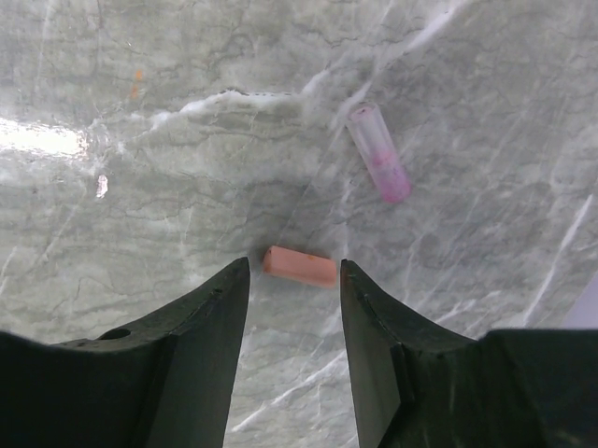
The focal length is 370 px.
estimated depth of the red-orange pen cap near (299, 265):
15.7 cm
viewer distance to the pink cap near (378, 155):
13.5 cm
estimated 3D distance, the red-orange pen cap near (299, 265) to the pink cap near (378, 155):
5.7 cm
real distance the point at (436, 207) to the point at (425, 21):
7.6 cm
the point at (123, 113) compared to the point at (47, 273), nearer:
The point at (123, 113)
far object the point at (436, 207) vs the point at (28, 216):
The point at (436, 207)
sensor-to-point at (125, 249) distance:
14.1 cm
